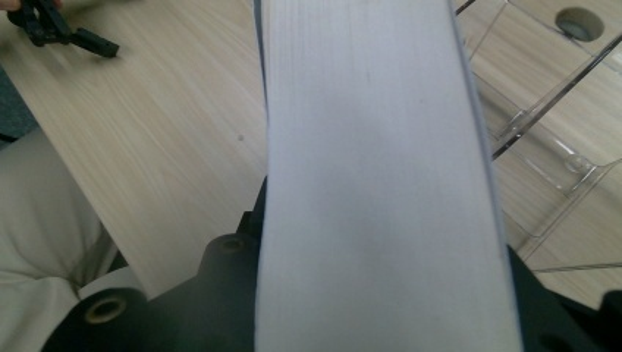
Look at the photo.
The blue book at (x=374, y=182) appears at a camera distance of 7.2cm.
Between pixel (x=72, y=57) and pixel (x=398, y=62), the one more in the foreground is pixel (x=398, y=62).
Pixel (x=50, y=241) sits 39.8cm from the camera.
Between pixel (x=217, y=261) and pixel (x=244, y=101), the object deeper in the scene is pixel (x=244, y=101).
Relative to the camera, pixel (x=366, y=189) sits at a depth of 7.2cm.
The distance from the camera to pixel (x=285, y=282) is 6.7cm.
